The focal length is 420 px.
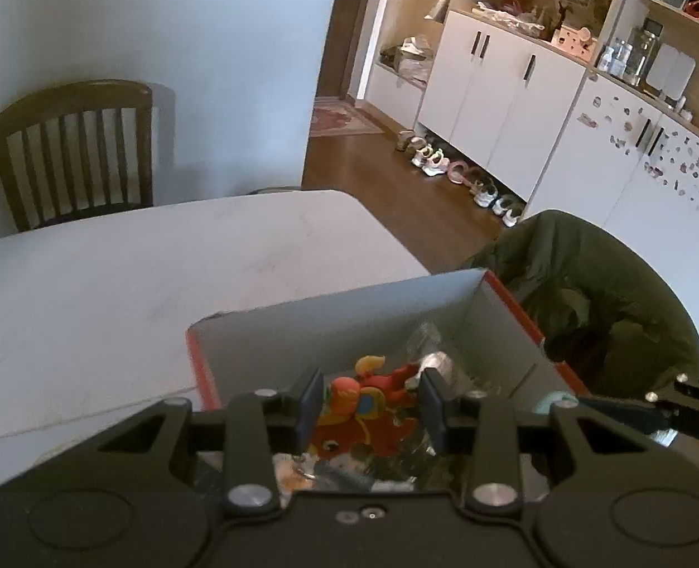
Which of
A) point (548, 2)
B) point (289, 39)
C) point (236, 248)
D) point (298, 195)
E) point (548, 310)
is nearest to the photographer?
point (236, 248)

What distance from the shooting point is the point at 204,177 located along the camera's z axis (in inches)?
49.69

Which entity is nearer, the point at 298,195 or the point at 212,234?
the point at 212,234

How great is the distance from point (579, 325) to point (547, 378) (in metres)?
0.41

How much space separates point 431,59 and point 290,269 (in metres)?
2.44

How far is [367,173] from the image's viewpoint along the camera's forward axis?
2.28 m

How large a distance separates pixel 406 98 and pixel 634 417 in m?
2.71

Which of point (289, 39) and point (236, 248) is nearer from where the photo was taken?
point (236, 248)

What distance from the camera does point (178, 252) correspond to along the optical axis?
0.47 metres

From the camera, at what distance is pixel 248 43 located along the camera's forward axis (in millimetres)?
1021

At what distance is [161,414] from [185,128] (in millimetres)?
1218

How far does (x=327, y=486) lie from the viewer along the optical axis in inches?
10.30

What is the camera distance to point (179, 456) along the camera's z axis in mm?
75

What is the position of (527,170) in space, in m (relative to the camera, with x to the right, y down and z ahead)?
(0.891, -0.574, 1.914)

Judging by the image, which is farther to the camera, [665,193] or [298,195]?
[665,193]

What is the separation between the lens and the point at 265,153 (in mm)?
1321

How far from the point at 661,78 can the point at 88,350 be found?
7.320 feet

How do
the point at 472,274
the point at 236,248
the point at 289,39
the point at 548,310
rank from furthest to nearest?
the point at 289,39 > the point at 548,310 > the point at 236,248 > the point at 472,274

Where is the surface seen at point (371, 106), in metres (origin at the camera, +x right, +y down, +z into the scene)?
(0.150, -1.299, 2.860)

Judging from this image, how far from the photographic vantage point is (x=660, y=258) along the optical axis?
140.8 cm

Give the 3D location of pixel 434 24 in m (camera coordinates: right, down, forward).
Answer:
(0.528, -1.693, 2.305)

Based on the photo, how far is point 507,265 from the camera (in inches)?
30.85

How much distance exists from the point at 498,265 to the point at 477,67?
1.70 m
